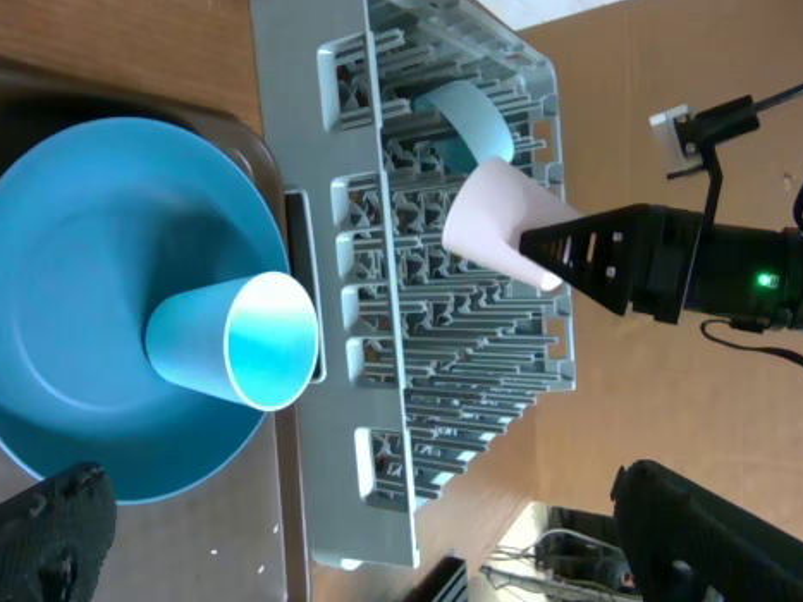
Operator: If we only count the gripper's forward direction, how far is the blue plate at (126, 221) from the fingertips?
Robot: Approximately 24.6 centimeters
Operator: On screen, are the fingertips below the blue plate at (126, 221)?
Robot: Yes
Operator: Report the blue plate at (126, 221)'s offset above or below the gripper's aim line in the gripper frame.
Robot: 3.5 centimeters down
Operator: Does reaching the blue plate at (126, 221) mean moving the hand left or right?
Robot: Left
